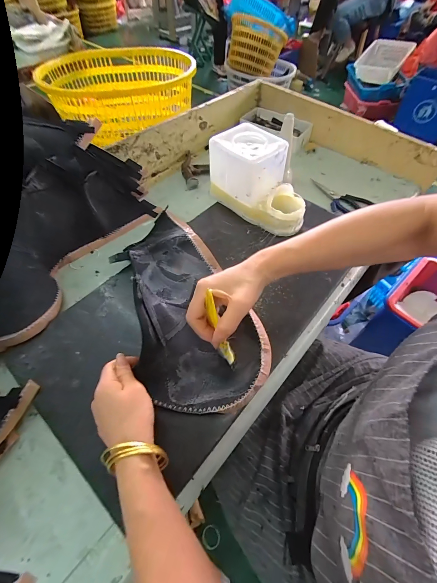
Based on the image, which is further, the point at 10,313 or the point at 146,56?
the point at 146,56

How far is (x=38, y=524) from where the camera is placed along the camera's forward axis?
11.47 inches

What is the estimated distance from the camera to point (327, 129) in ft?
2.279

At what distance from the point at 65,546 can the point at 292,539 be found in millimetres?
264

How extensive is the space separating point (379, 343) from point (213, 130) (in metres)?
0.993

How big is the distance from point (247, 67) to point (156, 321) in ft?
8.780

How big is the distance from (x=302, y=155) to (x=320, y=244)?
51.8 centimetres

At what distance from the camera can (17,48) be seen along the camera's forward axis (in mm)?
1147

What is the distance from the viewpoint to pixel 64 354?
370 millimetres

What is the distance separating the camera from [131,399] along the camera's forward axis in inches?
10.68

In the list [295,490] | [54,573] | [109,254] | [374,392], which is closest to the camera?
[374,392]

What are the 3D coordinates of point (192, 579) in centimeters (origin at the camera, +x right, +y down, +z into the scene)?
(-1.9, 21.4, 19.3)

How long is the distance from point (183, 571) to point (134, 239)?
1.610 ft

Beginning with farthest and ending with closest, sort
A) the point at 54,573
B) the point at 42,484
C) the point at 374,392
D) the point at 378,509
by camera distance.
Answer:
the point at 42,484
the point at 54,573
the point at 374,392
the point at 378,509

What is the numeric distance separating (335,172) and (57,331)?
28.08 inches

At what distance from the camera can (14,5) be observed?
4.186 feet

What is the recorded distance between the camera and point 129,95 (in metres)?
1.003

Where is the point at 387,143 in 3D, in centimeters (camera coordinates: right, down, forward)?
(41.2, -36.1, 63.4)

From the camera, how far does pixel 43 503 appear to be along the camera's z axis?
0.986 feet

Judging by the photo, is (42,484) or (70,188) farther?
(70,188)

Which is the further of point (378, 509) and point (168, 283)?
point (168, 283)

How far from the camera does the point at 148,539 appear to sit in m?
0.203

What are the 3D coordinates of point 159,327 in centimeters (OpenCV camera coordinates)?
(-7.8, 4.7, 34.1)
